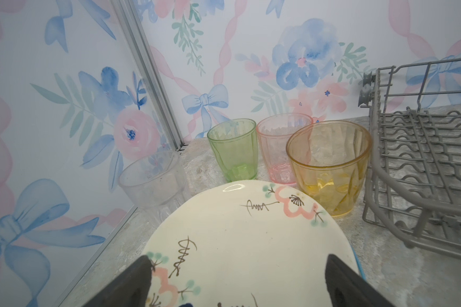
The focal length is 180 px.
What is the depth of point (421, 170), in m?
0.252
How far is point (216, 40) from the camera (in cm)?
43.8
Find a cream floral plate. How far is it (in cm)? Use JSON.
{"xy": [237, 252], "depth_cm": 18.2}
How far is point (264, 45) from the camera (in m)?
0.428
